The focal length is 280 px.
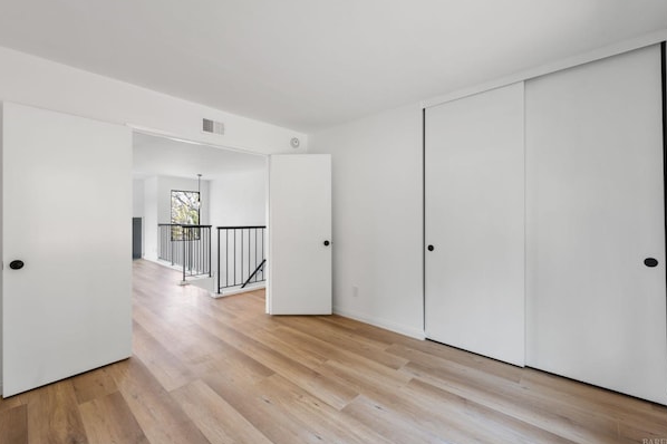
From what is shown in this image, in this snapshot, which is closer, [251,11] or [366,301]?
[251,11]

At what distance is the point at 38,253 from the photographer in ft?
6.72

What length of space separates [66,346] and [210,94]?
2482mm

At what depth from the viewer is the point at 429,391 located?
6.89ft

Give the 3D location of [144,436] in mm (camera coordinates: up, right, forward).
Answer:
(-1240, -1093, 1598)

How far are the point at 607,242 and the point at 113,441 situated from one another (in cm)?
346

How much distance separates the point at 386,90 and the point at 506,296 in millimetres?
2187

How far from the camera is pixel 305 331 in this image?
3.18 metres

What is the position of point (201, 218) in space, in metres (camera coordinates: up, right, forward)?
(0.13, -4.37, 9.19)

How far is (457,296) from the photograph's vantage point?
2.81 metres

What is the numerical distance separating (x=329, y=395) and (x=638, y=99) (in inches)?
117

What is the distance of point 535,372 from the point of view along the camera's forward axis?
2388 millimetres

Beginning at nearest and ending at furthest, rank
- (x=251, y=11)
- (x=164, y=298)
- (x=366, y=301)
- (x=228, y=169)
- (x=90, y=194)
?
(x=251, y=11), (x=90, y=194), (x=366, y=301), (x=164, y=298), (x=228, y=169)

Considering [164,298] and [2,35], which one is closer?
[2,35]

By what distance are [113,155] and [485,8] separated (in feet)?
9.73

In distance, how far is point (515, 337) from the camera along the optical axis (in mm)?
2486

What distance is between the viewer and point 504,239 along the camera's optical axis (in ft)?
8.37

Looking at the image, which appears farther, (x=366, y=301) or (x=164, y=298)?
(x=164, y=298)

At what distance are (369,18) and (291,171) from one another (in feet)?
7.35

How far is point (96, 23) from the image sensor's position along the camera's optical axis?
5.66 ft

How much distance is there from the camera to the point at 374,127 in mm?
3404

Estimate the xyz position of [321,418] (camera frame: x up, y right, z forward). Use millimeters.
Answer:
(-1244, -76, 1786)

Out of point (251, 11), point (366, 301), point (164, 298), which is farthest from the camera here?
point (164, 298)
